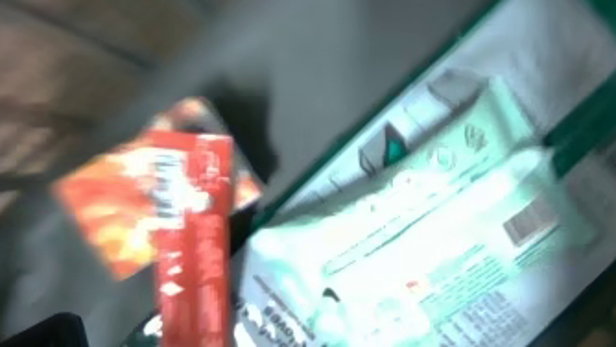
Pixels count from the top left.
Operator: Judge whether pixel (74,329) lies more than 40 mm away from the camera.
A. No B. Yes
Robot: B
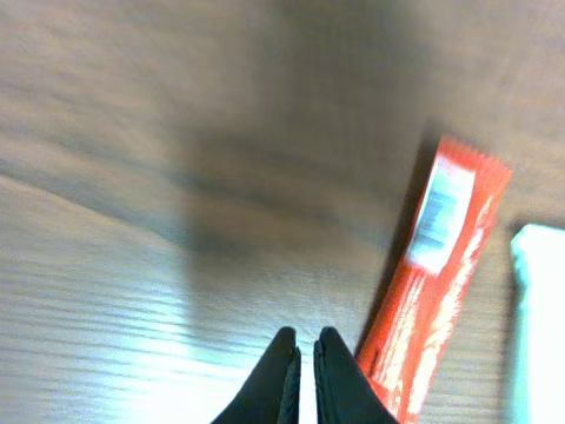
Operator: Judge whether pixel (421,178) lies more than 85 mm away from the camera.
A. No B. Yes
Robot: B
